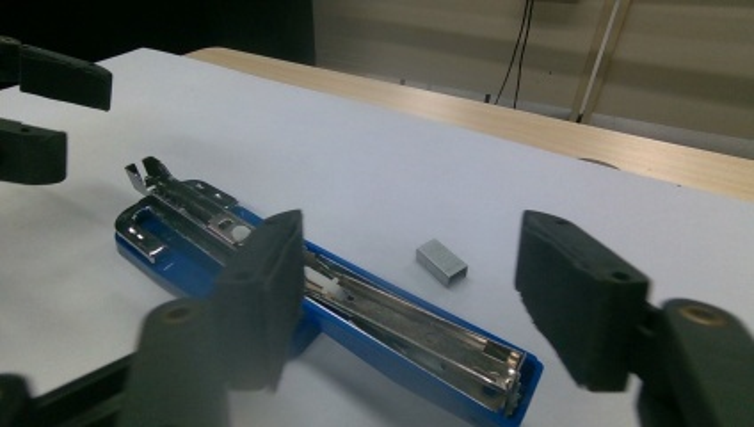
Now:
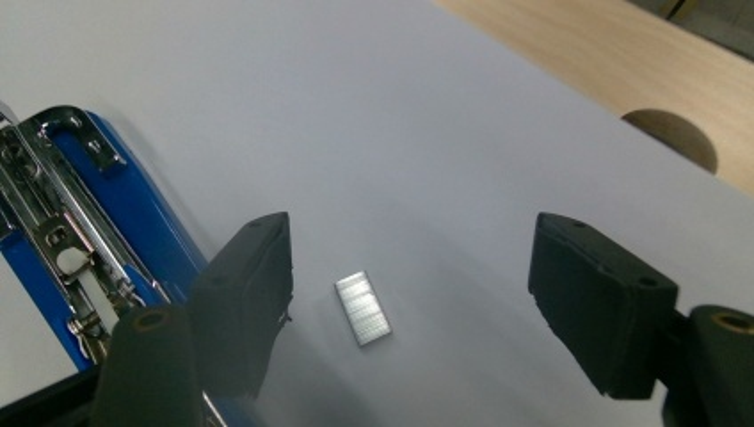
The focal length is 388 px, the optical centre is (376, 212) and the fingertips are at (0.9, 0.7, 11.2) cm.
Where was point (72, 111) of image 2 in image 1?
[198, 182]
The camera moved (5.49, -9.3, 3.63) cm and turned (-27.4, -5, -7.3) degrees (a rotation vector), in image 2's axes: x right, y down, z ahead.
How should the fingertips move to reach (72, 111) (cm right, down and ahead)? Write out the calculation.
Match in image 1: (198, 182)
Lens distortion: small
Corrected for the turn = (198, 182) rotated by (27.4, 5, 7.3) degrees = (228, -49)
Shift in y = -49 − 111 = -160 px
Pixels from centre = -49 − 212 = -261 px
Depth = (focal length × move down − pixels from centre × move ahead) ÷ shift = (388 × (-9.3) − (-261) × 3.63) ÷ (-160) = (-3608.4 − (-947.43)) ÷ (-160) = -2660.97 ÷ (-160) = 16.6 cm
Right of the camera ≈ -13.2 cm
Down from the camera ≈ -4.4 cm
From the fingertips = (right, down, depth) − fingertips = (-13.2, -4.4, 16.6) − (0.9, 0.7, 11.2) = (-14.1, -5.1, 5.4) cm
Between the fingers? no
